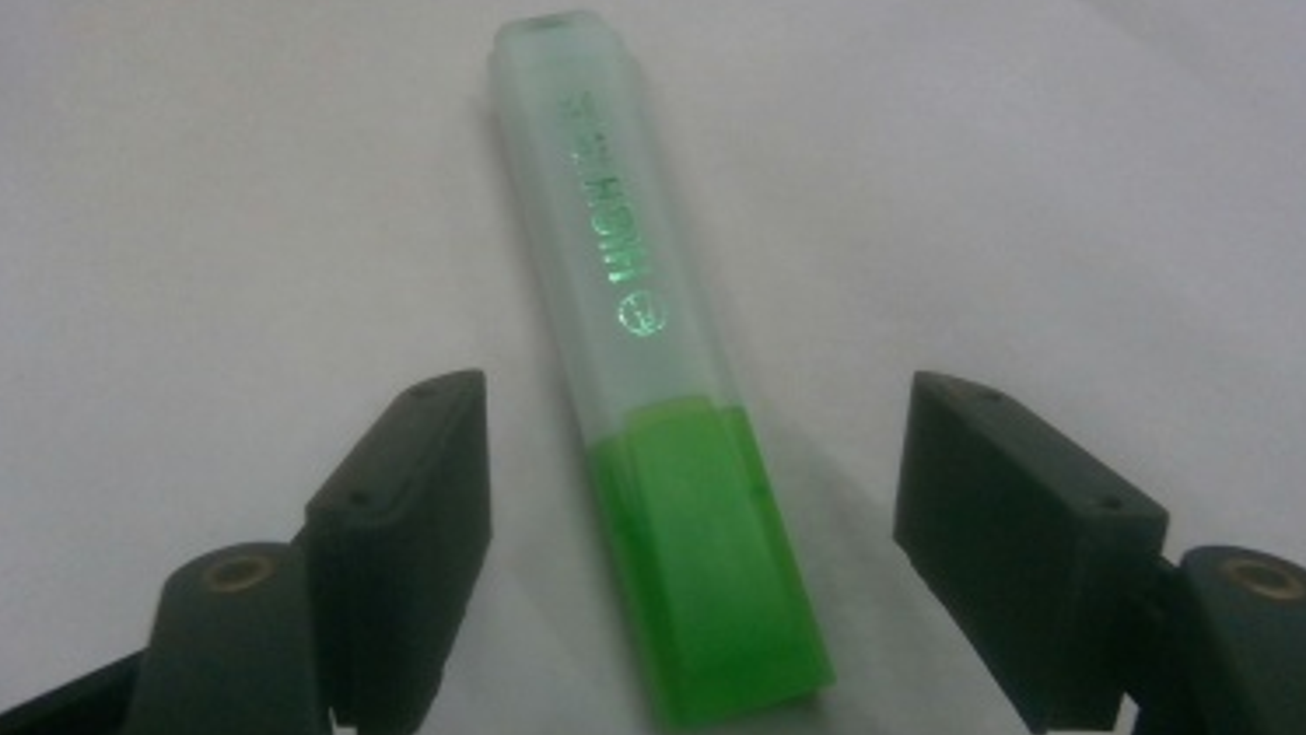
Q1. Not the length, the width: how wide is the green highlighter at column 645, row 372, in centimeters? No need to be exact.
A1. ~2 cm

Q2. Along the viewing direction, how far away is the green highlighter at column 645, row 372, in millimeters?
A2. ~109 mm

